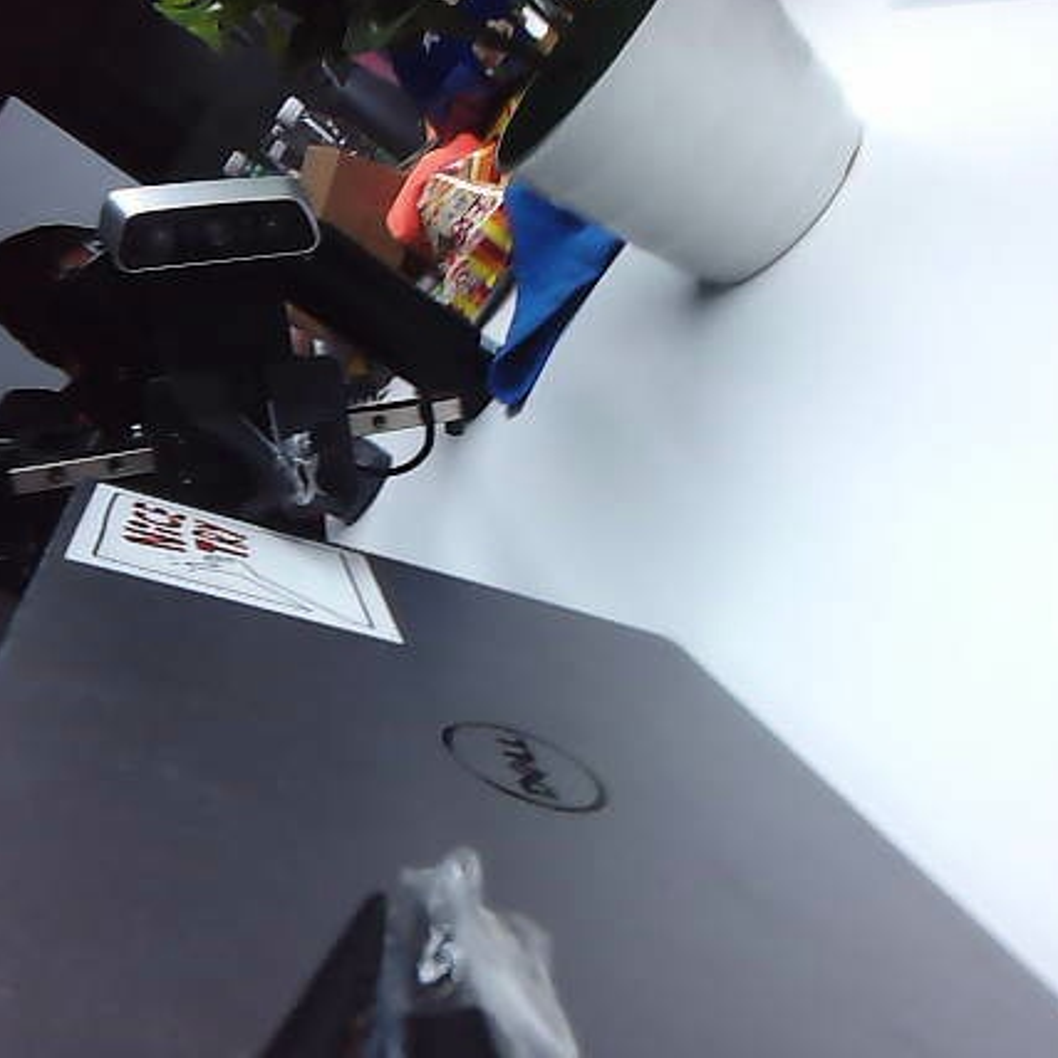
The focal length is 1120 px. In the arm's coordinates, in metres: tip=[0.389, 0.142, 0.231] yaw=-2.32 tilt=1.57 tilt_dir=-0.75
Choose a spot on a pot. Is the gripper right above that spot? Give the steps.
Pot: at (695, 92)
Going straight down, the gripper lands: below the picture
Error right in the picture ≈ 0.027 m
Error up in the picture ≈ 0.409 m
Picture right, in the arm's axes = (cos(yaw), sin(yaw)) = (cos(-2.32), sin(-2.32)) = (-0.681, -0.732)
Picture up, in the arm's axes = (-sin(yaw), cos(yaw)) = (0.732, -0.681)
Move = error right × picture right + error up × picture up = 0.027 × (-0.681, -0.732) + 0.409 × (0.732, -0.681) = (0.281, -0.298) m
Target = tip + move = (0.389, 0.142) + (0.281, -0.298) = (0.670, -0.156) m
Distance to move = √(0.281² + (-0.298)²) = 0.410 m
Lined up (within 0.02 m)? 0.410 ≥ 0.02, so no
